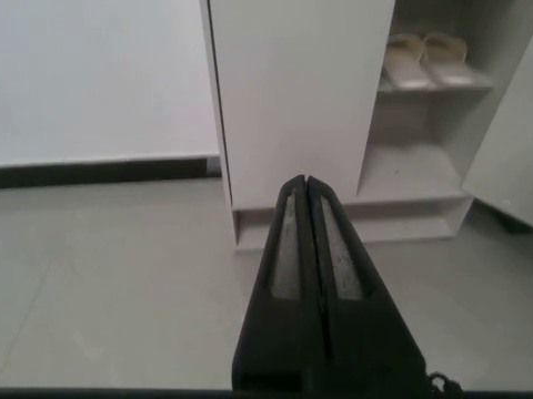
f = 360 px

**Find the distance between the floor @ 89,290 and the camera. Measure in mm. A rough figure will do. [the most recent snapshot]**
728

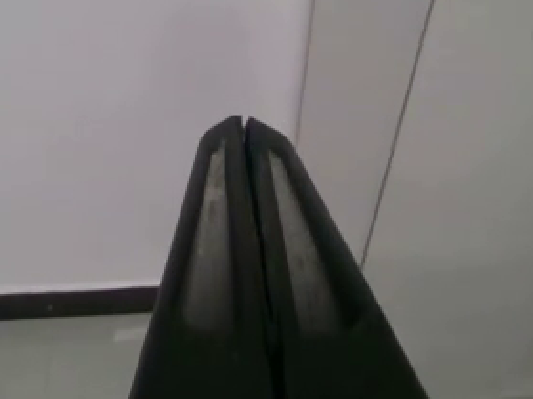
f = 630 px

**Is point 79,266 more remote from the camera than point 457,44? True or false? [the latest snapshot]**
true

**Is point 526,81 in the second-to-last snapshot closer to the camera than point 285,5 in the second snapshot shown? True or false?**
true

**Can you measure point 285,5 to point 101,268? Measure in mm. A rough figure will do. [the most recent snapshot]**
516

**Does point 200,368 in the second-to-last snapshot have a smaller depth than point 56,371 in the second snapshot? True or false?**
true

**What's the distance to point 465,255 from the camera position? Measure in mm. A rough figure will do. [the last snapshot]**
617

